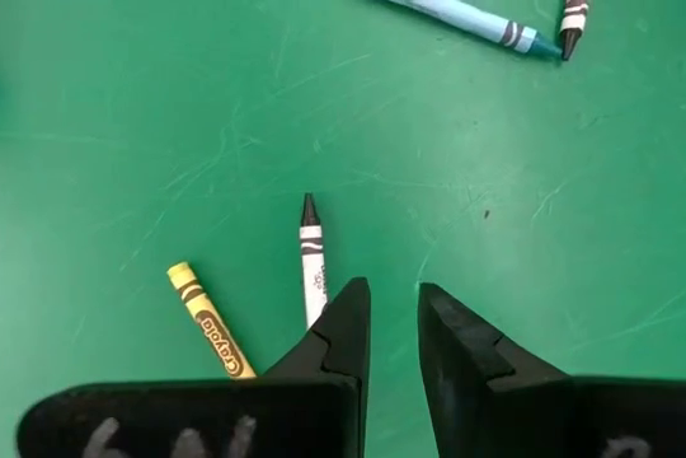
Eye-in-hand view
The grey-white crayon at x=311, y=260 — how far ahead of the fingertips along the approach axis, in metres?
0.051 m

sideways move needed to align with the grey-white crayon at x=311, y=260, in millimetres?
28 mm left

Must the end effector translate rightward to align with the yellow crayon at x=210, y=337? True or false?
False

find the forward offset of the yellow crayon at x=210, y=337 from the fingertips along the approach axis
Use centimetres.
4.0 cm

